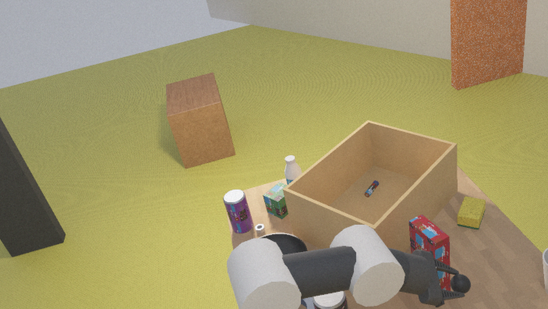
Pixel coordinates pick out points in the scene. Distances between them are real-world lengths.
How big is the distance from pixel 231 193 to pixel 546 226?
5.325 ft

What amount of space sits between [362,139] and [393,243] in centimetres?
41.2

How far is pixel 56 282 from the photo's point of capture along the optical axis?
2664 millimetres

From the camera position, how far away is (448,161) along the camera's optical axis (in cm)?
136.3

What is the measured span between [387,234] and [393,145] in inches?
15.87

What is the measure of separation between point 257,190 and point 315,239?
1.161 feet

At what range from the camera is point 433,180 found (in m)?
1.325

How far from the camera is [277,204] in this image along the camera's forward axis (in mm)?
1491

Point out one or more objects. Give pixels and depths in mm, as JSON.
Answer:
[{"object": "box", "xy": [276, 200], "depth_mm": 1486}]

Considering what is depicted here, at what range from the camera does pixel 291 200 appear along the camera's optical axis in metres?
1.354

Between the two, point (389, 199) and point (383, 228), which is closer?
point (383, 228)

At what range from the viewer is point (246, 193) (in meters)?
1.664

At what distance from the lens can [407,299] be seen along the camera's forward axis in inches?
46.72

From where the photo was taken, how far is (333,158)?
147.4 centimetres

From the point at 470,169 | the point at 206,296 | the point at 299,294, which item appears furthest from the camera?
the point at 470,169

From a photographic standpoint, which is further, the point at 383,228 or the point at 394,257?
the point at 383,228

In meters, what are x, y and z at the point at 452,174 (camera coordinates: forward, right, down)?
(1.404, 0.506, 0.057)

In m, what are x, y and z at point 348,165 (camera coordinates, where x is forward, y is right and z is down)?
(1.543, 0.232, 0.033)
